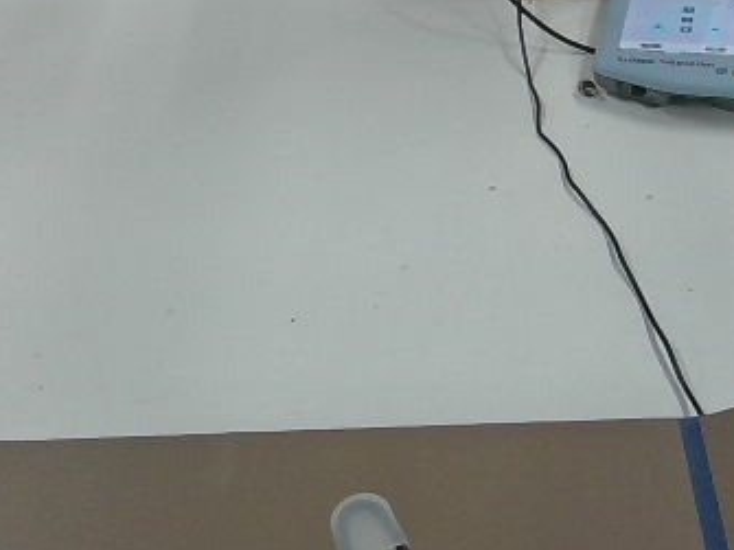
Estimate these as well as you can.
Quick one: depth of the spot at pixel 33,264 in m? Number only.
0.814
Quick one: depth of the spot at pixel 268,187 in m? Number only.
0.851
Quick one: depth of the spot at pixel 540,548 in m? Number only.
0.464
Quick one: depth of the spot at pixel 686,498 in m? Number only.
0.474
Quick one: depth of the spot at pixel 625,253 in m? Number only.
0.748
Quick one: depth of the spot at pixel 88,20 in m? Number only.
1.090
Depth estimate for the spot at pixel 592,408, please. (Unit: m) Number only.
0.649
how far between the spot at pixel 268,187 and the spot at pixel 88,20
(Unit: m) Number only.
0.373
